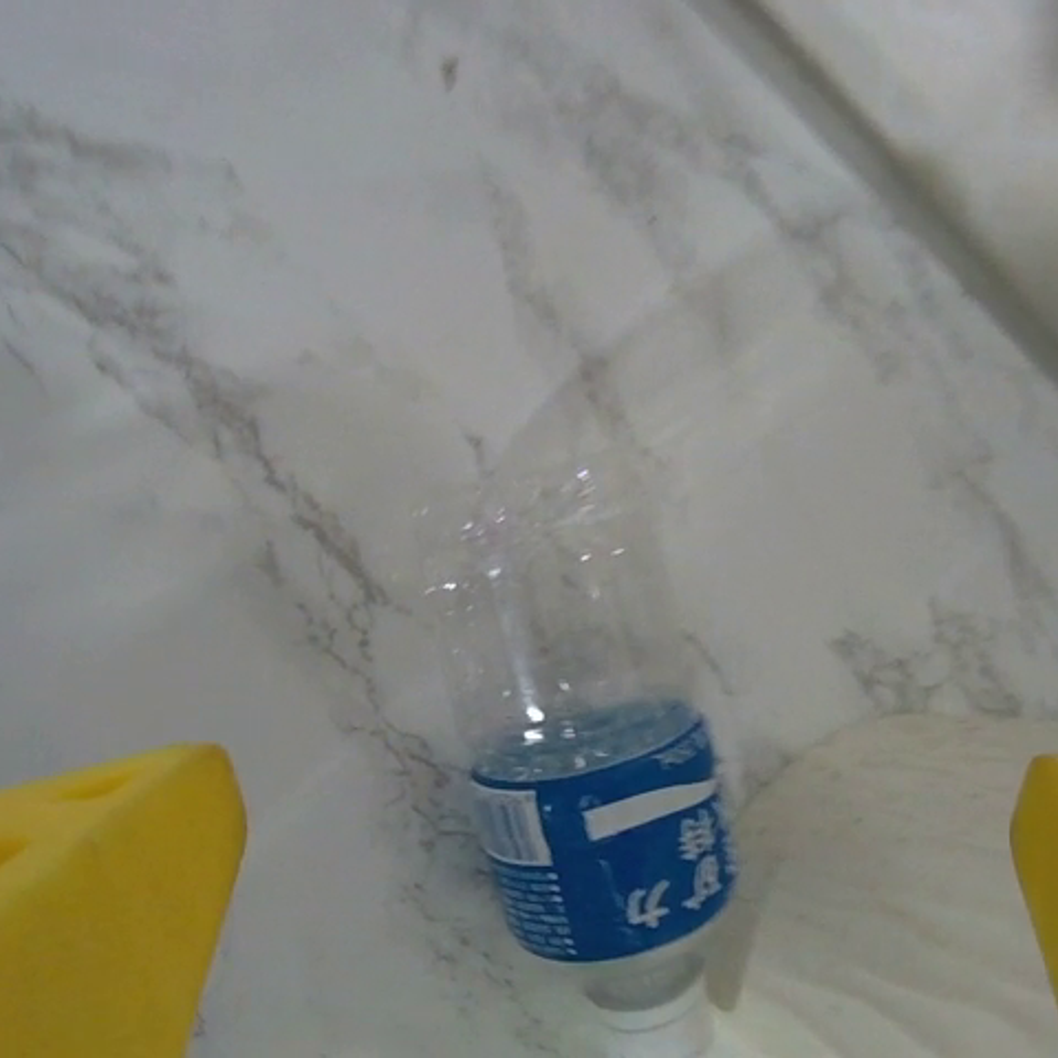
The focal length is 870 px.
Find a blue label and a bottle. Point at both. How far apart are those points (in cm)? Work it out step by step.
Blue label: at (613, 858), depth ≈ 19.9 cm
Bottle: at (594, 781), depth ≈ 19.9 cm
Gap in the image plane ≈ 1.8 cm
Depth gap = 19.9 − 19.9 = 0.0 cm
Total distance = √(gap in the image plane² + depth gap²) = √(1.8² + 0.0²) = 1.8 cm
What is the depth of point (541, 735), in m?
0.207
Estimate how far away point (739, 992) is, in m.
0.238
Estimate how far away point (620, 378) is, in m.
0.281
